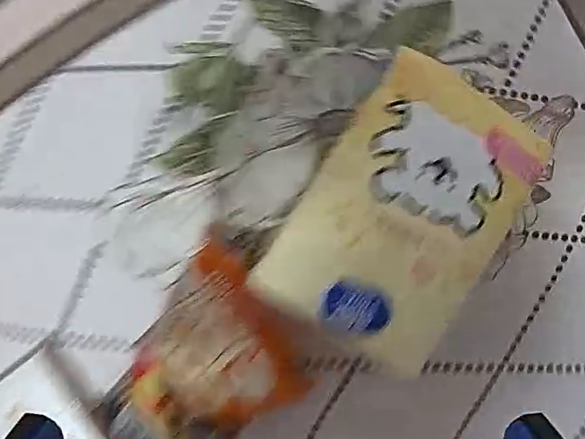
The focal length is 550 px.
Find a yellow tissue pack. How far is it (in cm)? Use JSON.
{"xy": [412, 201], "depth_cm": 15.8}
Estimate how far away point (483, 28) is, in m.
0.193
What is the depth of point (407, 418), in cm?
21.0
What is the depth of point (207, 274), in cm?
19.1
